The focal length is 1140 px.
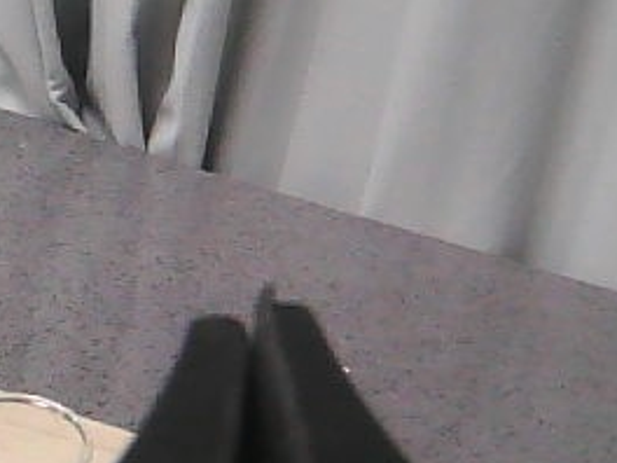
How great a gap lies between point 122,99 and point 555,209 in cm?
29.8

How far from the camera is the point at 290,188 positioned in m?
0.802

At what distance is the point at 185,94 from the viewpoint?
2.487ft

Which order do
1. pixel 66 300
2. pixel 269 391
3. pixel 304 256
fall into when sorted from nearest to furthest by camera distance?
pixel 269 391
pixel 66 300
pixel 304 256

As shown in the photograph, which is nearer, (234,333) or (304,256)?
(234,333)

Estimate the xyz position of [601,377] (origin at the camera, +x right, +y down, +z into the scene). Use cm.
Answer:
(16.0, 7.8, 65.0)

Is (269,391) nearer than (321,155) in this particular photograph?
Yes

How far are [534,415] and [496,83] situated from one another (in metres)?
0.223

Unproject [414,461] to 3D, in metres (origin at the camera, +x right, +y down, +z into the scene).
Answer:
(0.048, 0.103, 0.543)

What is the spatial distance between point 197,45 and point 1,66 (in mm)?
154

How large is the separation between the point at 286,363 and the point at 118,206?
609 mm

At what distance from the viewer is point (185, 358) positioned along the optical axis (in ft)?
0.340

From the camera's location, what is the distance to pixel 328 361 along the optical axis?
10.4 cm

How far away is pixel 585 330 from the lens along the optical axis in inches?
27.48

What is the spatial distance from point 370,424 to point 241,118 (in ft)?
2.302

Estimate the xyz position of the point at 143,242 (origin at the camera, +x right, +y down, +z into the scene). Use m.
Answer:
(-0.096, 0.006, 0.668)

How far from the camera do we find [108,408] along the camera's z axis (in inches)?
20.68

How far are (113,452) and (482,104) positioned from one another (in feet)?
1.197

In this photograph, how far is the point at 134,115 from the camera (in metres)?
0.775

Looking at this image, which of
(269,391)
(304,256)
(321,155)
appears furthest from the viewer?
(321,155)

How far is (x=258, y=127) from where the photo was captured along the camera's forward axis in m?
0.791

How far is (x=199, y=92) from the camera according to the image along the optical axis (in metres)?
0.758
